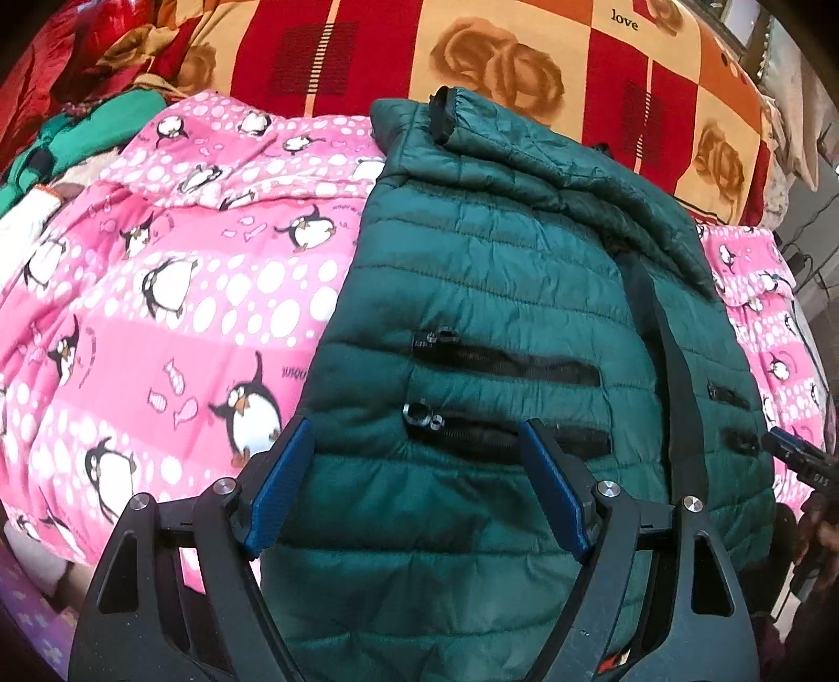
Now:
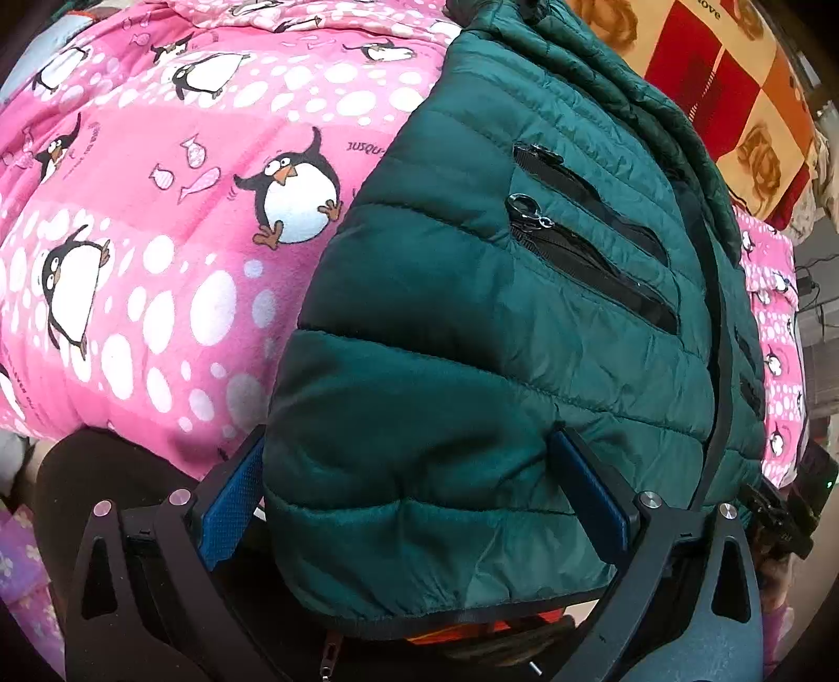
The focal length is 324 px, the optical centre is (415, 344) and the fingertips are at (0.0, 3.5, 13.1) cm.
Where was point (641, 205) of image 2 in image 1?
[566, 329]
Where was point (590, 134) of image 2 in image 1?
[507, 268]
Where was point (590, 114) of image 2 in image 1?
[511, 234]
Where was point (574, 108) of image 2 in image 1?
[492, 238]
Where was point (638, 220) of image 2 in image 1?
[561, 352]
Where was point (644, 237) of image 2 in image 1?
[566, 372]
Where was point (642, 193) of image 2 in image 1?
[571, 309]
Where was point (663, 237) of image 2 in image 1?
[593, 355]
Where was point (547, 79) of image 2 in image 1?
[460, 214]
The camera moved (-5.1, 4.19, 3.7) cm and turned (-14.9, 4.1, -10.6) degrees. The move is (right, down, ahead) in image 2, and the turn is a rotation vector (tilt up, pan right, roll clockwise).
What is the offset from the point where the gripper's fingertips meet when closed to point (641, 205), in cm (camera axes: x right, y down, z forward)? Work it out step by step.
Match in image 1: (566, 329)
Lens distortion: too large to triangulate
Depth by eye ≈ 14.5 cm
Right of the camera ≈ 13.4 cm
Down from the camera ≈ -8.2 cm
From the fingertips = (right, down, depth) - fingertips = (13.4, -8.2, 14.5) - (0.0, 3.5, 13.1) = (13.4, -11.7, 1.4) cm
Between the fingers? no
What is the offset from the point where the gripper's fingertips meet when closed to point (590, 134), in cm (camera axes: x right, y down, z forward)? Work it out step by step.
Match in image 1: (507, 268)
Lens distortion: too large to triangulate
Depth by eye ≈ 14.7 cm
Right of the camera ≈ 10.8 cm
Down from the camera ≈ -12.9 cm
From the fingertips = (right, down, depth) - fingertips = (10.8, -12.9, 14.7) - (0.0, 3.5, 13.1) = (10.8, -16.4, 1.6) cm
Between the fingers? no
